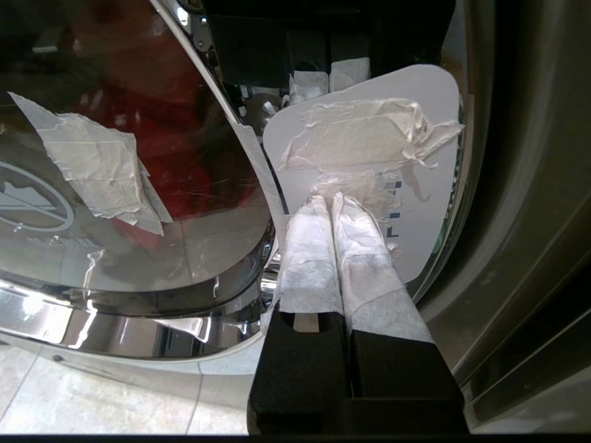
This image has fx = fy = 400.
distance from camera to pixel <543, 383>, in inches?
Relative to the camera, pixel <543, 383> sits at a depth of 10.5 inches.

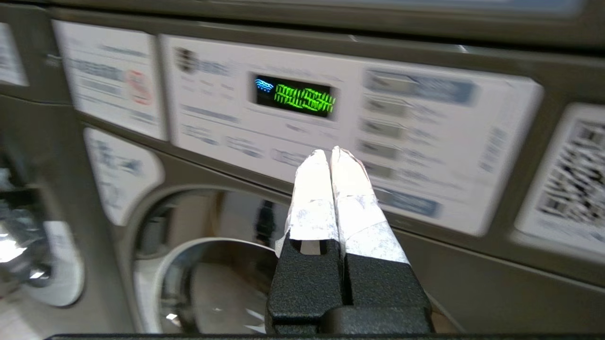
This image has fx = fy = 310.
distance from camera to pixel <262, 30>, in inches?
Relative to the camera, pixel <262, 30> sits at a depth of 9.4 inches.

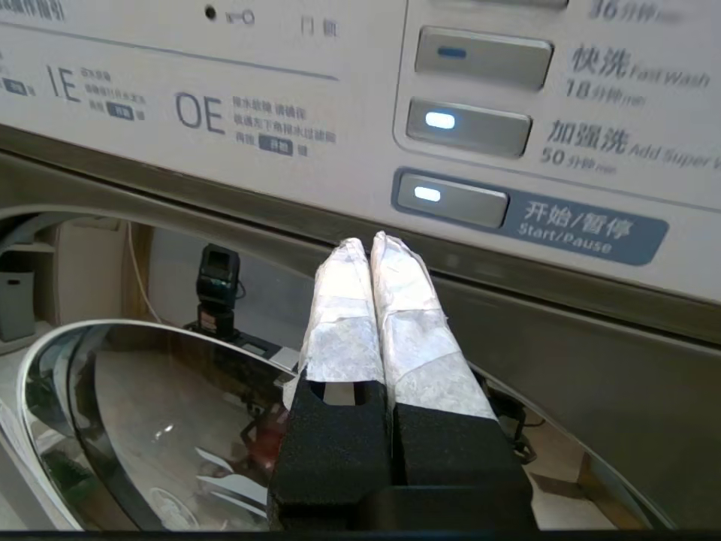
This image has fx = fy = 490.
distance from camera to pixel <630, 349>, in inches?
Relative to the camera, pixel <630, 349> sits at a depth of 5.8 inches.

